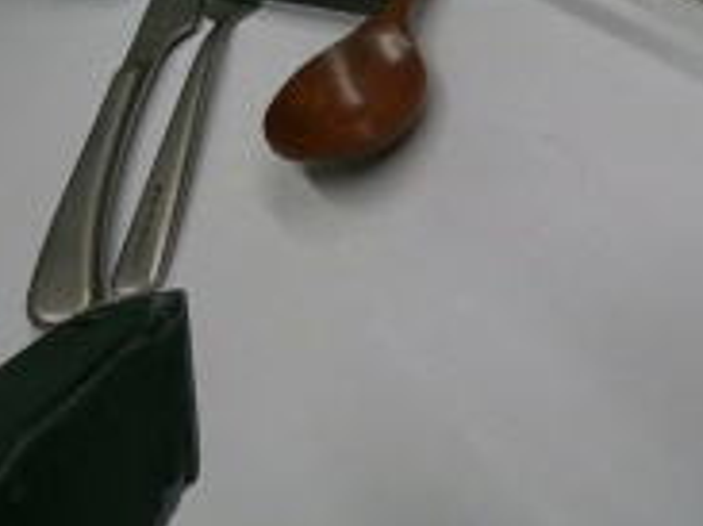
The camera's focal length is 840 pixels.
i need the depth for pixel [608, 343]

About 171 millimetres from the camera.

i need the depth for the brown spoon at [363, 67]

About 236 millimetres from the camera.

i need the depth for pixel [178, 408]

About 86 millimetres from the camera.

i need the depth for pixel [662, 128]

About 209 millimetres from the camera.

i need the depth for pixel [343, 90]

About 231 millimetres from the camera.

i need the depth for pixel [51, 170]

About 274 millimetres from the camera.

